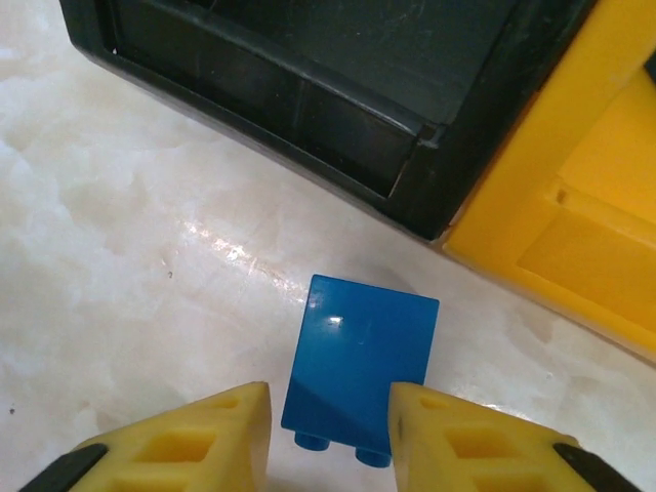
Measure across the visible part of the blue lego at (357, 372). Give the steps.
Actual size ≈ 3.7 cm
Edge pixels: (343, 443), (376, 287)
Size in the image = √((376 - 343)² + (443 - 287)²) = 159 px
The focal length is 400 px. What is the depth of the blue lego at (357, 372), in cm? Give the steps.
Distance from the camera = focal length × actual size / size in the image = 400 × 3.7 / 159 = 9.3 cm
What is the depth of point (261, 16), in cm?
14.1
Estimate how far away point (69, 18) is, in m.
0.11
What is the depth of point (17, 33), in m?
0.16
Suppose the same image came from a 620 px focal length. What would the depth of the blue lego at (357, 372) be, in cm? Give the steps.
Distance from the camera = focal length × actual size / size in the image = 620 × 3.7 / 159 = 14.4 cm
